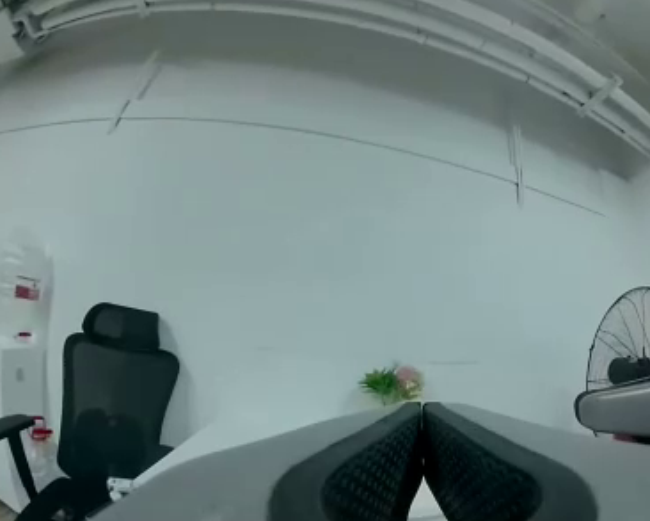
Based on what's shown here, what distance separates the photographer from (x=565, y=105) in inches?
58.17

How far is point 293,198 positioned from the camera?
1266mm

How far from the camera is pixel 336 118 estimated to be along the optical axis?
138.2cm

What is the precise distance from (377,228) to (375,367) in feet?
2.04

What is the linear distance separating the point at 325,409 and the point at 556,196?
5.882ft

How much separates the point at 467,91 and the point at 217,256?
1.79 m

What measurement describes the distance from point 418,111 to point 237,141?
100.8cm

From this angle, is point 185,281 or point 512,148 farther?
point 512,148

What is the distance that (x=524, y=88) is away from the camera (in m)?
1.50

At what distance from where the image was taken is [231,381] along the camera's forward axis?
1.07m

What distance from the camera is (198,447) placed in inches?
28.93

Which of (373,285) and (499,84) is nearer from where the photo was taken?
(373,285)

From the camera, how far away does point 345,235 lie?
3.984 ft

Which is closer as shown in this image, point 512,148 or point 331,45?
point 512,148

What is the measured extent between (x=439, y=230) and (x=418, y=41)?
1053 mm

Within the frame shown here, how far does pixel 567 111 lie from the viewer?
1465mm

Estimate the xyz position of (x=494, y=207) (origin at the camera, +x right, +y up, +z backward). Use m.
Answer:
(0.895, 0.307, -1.234)

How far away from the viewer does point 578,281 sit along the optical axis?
1106 millimetres

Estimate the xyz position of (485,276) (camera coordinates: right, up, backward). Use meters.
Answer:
(0.776, -0.076, -1.143)

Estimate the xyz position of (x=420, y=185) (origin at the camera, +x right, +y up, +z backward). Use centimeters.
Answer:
(46.3, 38.7, -127.1)

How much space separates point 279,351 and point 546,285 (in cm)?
139.3
